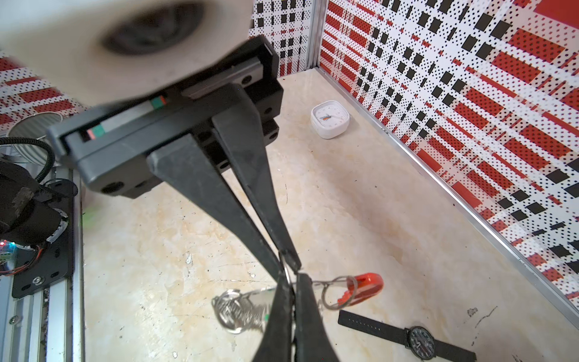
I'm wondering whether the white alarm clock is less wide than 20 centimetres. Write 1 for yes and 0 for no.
1
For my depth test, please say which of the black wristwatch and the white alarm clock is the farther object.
The white alarm clock.
